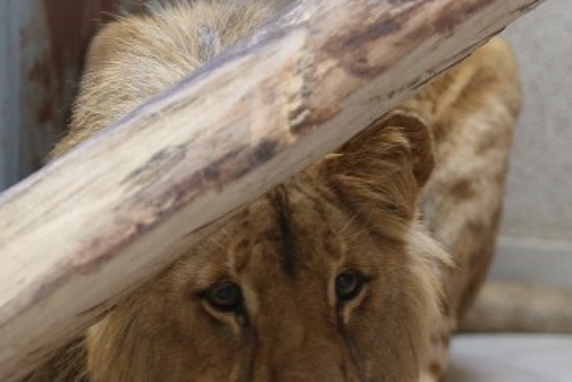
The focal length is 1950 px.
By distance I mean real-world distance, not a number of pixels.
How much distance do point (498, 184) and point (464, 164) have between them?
14cm

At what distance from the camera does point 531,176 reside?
5.99 meters

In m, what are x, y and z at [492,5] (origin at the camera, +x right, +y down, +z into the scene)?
(0.31, -0.28, 2.95)

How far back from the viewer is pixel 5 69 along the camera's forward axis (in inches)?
185

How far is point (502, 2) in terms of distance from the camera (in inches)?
117

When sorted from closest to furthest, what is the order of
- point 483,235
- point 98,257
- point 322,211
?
point 98,257, point 322,211, point 483,235

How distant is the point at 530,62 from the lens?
5933 mm

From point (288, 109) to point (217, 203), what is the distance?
170 mm

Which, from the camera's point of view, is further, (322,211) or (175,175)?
(322,211)

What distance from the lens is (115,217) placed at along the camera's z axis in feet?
9.09

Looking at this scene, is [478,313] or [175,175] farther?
[478,313]

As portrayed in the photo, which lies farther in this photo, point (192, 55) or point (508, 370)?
point (508, 370)

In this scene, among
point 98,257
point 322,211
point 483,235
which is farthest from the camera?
point 483,235

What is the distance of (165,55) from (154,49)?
0.04 metres

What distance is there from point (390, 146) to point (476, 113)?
172 centimetres

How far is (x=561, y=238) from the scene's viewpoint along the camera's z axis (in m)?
5.98

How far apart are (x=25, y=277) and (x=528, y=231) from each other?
3.46 m

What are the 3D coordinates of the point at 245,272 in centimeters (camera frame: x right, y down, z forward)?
(-7, 14, 327)

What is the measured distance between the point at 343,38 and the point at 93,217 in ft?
1.48

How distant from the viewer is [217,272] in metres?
3.28

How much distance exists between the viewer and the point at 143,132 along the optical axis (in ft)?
9.30

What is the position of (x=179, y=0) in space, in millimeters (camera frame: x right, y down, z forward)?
(-218, -389, 4016)

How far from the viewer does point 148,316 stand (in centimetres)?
338
